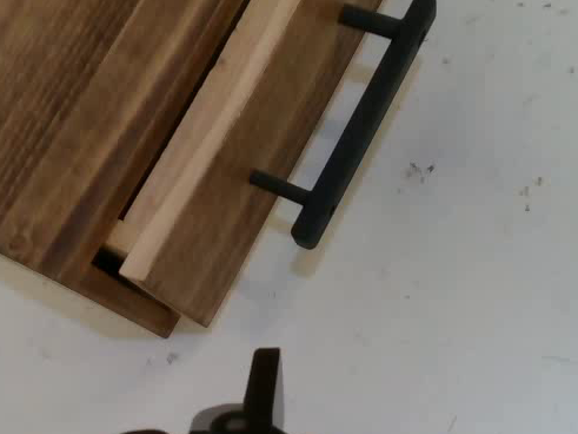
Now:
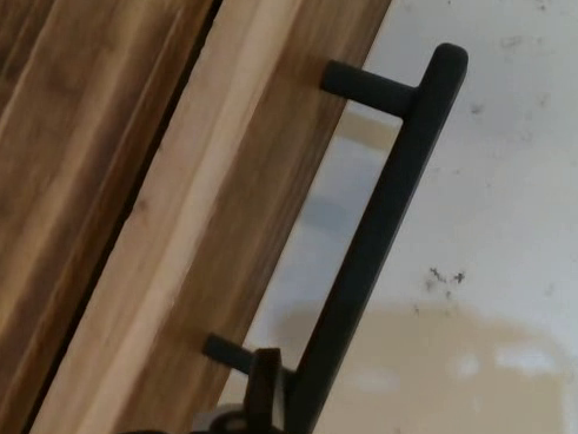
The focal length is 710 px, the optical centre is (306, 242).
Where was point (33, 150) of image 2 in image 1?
[158, 18]
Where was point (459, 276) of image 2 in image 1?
[430, 167]
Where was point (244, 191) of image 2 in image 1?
[286, 65]
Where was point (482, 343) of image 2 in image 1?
[444, 210]
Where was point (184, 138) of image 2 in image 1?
[251, 22]
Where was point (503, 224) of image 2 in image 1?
[462, 133]
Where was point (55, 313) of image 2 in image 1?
[165, 111]
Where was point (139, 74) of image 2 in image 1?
out of view
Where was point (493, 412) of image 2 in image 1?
[451, 254]
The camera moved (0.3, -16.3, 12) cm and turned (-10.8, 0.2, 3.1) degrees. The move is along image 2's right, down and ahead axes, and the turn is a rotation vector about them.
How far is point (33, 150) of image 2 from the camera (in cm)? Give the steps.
In image 1: (158, 18)
Lens distortion: small
Without the rotation = (158, 18) rotated by (10.8, -0.2, -3.1) degrees = (126, -131)
Parallax in y = -131 - 150 = -281 px
Pixels from centre = -131 - 242 = -373 px
Depth = (focal length × move down - pixels from centre × move ahead) / parallax = (710 × (-16.3) - (-373) × 12) / (-281) = (-11573 - (-4476)) / (-281) = -7097 / (-281) = 25.3 cm
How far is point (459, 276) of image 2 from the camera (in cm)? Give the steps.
In image 1: (430, 167)
Lens distortion: small
Without the rotation = (430, 167) rotated by (10.8, -0.2, -3.1) degrees = (424, 20)
Parallax in y = 20 - 276 = -256 px
Pixels from centre = 20 - 242 = -222 px
Depth = (focal length × move down - pixels from centre × move ahead) / parallax = (710 × (-16.3) - (-222) × 12) / (-256) = (-11573 - (-2664)) / (-256) = -8909 / (-256) = 34.8 cm
